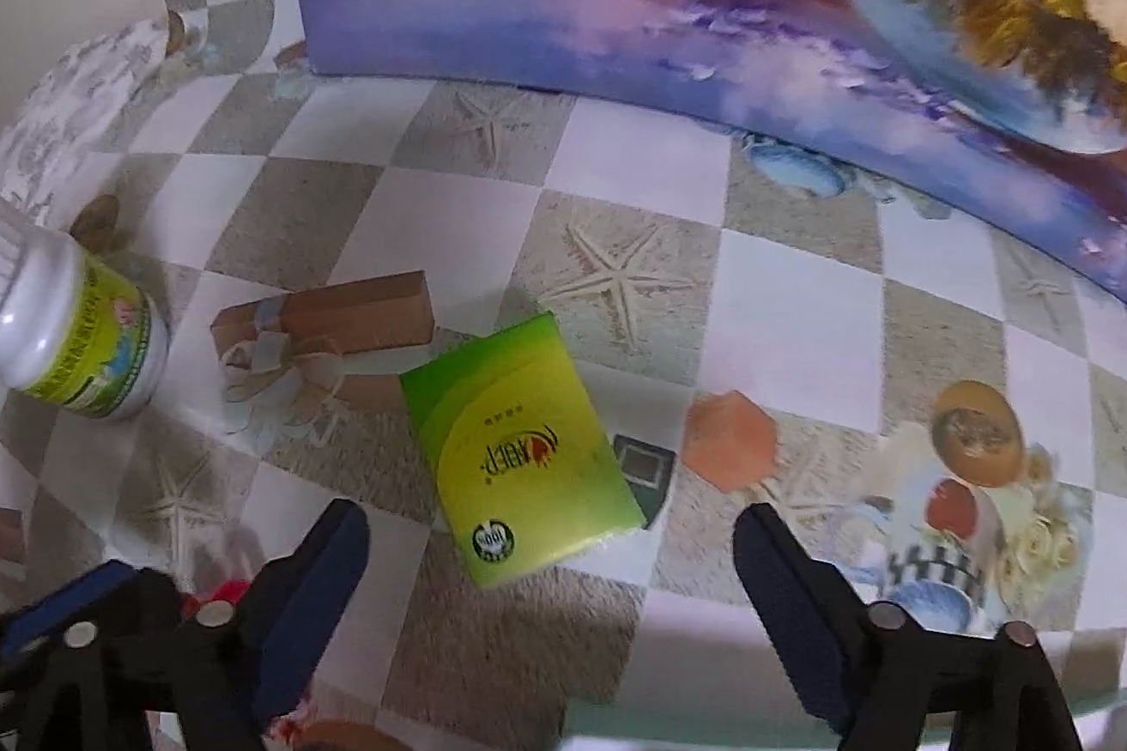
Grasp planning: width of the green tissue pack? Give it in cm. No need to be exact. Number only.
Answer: 5
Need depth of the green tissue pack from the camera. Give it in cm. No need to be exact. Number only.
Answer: 13
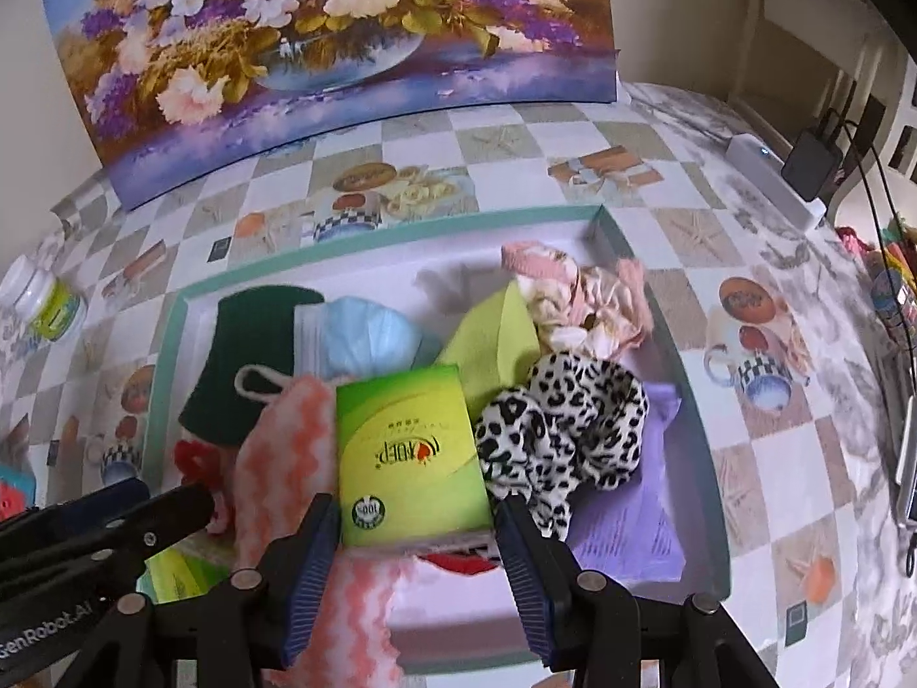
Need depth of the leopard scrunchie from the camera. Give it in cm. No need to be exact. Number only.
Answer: 15
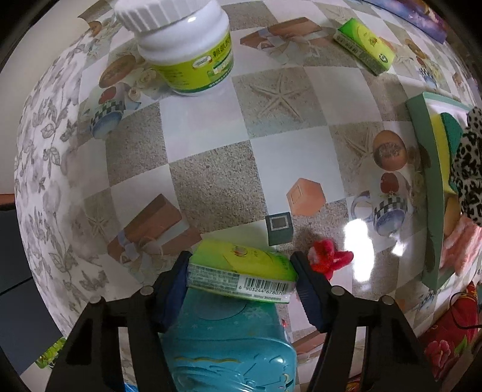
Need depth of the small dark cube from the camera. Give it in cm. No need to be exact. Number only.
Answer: 14
